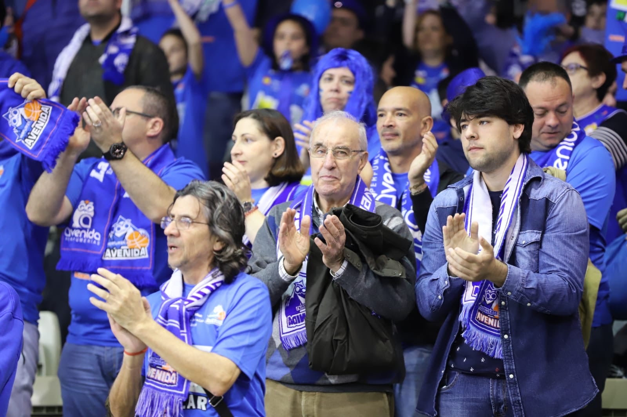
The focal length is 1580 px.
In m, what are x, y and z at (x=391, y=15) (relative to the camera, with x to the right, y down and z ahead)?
(0.61, -1.51, 12.42)

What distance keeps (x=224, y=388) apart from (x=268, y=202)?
104 inches

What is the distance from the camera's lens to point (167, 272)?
7766mm

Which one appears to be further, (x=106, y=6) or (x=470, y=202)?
(x=106, y=6)

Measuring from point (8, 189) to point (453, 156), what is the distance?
254 centimetres

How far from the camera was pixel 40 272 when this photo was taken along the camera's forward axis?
8156 millimetres

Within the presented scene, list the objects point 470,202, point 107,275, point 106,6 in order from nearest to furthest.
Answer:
1. point 107,275
2. point 470,202
3. point 106,6

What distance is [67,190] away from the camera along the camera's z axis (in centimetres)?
805

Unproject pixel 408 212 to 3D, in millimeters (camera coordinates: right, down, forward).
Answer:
(440, 19, 7324)

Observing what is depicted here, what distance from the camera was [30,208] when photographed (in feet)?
25.8

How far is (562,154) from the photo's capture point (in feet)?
24.3

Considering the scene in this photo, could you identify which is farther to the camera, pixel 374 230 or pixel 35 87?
pixel 35 87

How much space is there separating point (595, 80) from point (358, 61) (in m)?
1.41

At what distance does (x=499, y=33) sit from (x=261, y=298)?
696 centimetres

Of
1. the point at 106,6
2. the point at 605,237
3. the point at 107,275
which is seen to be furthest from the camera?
the point at 106,6

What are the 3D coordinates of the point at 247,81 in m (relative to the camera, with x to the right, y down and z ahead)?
(-0.51, -0.99, 12.27)

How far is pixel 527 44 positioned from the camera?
12.0 metres

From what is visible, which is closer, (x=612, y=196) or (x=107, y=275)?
(x=107, y=275)

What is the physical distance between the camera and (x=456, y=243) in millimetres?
5672

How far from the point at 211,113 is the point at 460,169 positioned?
4159 millimetres

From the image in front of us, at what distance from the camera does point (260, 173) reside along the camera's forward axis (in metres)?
7.98

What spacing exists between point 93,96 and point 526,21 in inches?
132

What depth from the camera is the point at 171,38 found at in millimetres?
12492
